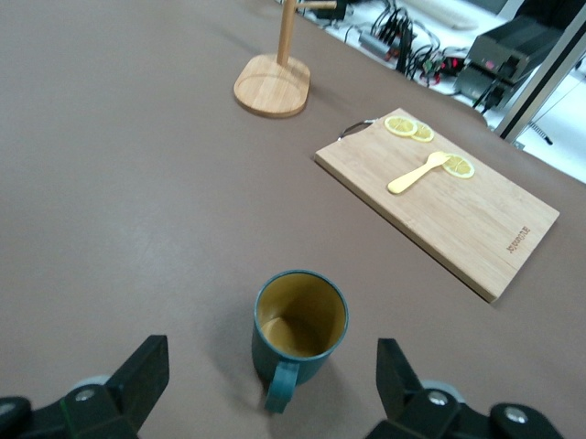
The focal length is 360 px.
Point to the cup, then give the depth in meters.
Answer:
(300, 325), 0.393 meters

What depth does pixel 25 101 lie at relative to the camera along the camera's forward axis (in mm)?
563

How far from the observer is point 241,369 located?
358 mm

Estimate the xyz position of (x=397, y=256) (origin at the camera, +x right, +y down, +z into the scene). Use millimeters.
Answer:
(138, 45, 480)

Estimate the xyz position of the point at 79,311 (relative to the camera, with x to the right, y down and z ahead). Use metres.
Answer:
(-0.227, 0.092, 0.369)

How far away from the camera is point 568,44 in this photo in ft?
1.777

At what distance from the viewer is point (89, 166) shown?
0.496 meters

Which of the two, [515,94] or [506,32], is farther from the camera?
[515,94]

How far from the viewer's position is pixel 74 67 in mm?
641

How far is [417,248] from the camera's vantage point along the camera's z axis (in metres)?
0.495

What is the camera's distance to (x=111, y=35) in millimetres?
731

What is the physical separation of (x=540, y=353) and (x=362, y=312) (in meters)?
0.220

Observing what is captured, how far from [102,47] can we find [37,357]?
0.614 m

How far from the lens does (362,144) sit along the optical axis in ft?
1.951

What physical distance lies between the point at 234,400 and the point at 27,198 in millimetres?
364

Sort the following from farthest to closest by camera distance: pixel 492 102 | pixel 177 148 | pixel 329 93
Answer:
pixel 492 102, pixel 329 93, pixel 177 148

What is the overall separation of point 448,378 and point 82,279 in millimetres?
417

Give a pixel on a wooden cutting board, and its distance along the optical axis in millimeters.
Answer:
(475, 215), 530 millimeters

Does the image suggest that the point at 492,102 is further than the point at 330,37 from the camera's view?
No
